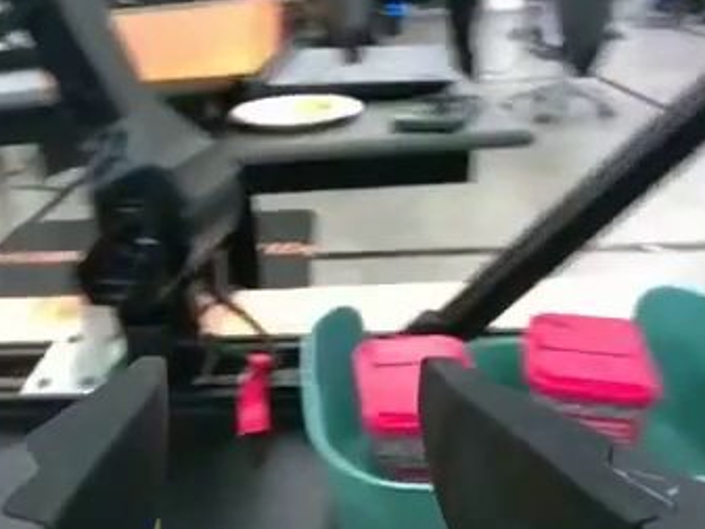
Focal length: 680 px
Is pixel (503,287) or is pixel (507,477) the farther one from the camera?
Pixel (503,287).
In this picture, how far from the camera is pixel (676,329)?
Around 37.4 cm.
i need the depth for pixel (653,132)
Around 35.0 cm.
Next: pixel (691,429) or pixel (212,362), which is closer to the camera?
Pixel (691,429).
